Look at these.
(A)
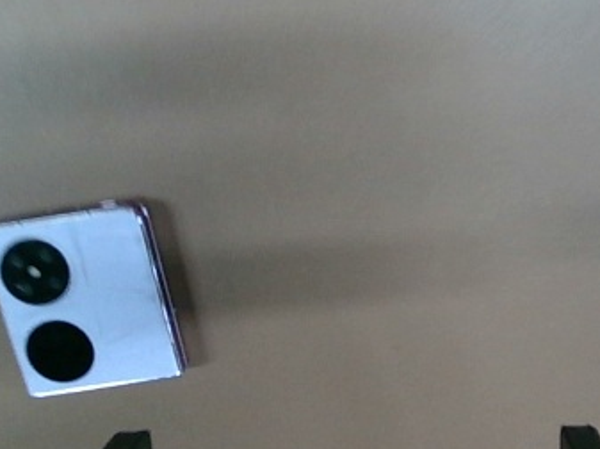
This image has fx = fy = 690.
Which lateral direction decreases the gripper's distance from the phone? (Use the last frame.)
left
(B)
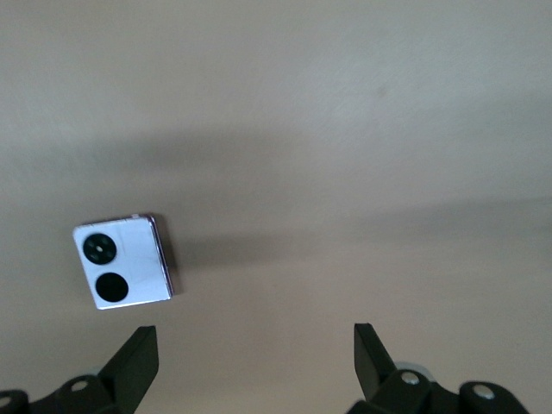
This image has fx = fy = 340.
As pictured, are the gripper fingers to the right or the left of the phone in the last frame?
right
